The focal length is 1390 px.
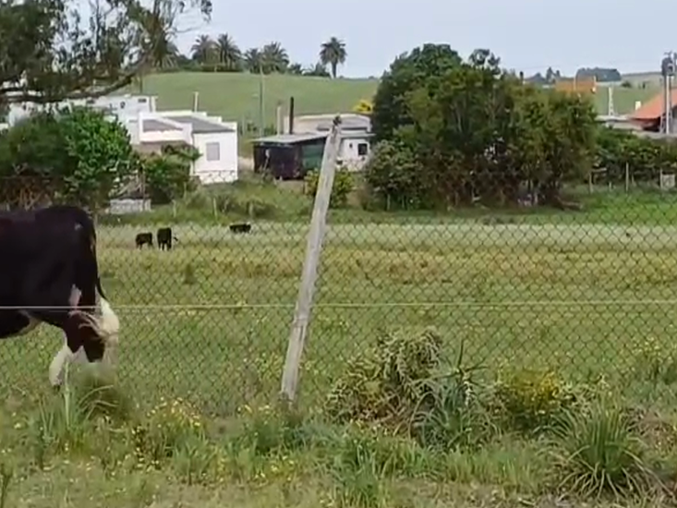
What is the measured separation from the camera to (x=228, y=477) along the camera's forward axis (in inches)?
253

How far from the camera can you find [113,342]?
31.3ft

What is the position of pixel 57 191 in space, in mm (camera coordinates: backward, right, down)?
(-18732, -3809, -846)

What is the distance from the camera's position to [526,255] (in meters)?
16.6

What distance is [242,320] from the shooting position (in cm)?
1398

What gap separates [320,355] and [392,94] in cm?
5953

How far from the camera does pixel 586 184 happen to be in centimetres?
1153

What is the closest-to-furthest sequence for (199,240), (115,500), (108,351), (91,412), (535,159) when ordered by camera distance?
(115,500) < (91,412) < (108,351) < (535,159) < (199,240)

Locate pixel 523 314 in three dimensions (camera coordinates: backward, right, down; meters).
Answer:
(-14.44, 1.91, 0.63)

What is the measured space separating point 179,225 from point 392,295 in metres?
5.39

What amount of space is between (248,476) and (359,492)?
639 millimetres

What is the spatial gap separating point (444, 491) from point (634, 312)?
8.70 meters

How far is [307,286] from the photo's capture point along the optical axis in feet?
24.2

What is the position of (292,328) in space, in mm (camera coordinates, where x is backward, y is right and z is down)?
(-7523, -250, 403)

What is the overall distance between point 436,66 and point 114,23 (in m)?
48.7

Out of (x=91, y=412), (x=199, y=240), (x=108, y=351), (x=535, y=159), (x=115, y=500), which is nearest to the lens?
(x=115, y=500)

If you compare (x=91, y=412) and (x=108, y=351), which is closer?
(x=91, y=412)

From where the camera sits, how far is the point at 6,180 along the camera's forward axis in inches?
683

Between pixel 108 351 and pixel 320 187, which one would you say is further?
pixel 108 351

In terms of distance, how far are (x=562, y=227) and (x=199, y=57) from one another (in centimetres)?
4029

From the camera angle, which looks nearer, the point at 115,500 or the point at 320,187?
the point at 115,500

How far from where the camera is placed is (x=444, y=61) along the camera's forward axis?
80191 millimetres

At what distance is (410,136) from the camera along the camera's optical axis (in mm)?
42410
